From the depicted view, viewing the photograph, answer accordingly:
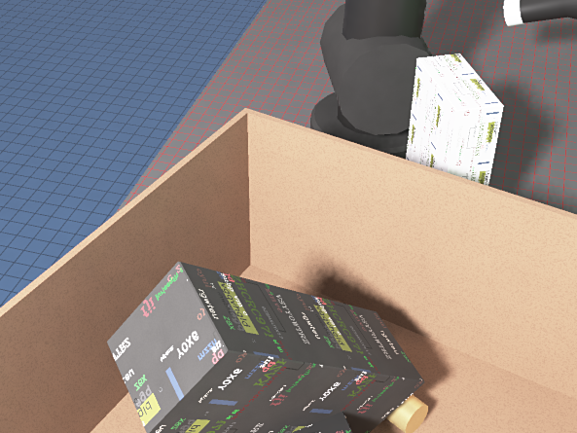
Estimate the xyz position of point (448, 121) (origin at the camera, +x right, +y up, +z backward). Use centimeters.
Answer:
(13.6, 8.1, -73.8)

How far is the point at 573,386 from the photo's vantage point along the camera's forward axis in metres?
0.685

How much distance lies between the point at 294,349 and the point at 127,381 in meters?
0.101

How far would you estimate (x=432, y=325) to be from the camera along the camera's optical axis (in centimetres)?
73.0

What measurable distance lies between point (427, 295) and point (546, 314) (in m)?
0.097

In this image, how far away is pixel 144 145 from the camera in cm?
244.8

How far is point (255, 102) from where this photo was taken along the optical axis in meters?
1.050

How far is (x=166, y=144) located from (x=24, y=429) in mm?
457

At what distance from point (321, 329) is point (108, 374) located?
0.184 meters

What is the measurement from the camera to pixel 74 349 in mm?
602

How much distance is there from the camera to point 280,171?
0.725m

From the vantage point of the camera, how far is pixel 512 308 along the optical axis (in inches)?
26.57

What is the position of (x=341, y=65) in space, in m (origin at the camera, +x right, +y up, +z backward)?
(0.053, 0.153, -0.871)

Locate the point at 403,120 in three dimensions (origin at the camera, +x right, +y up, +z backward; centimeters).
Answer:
(12.0, 10.1, -90.1)

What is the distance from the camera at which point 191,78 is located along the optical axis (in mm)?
2755

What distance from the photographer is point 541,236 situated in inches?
24.58
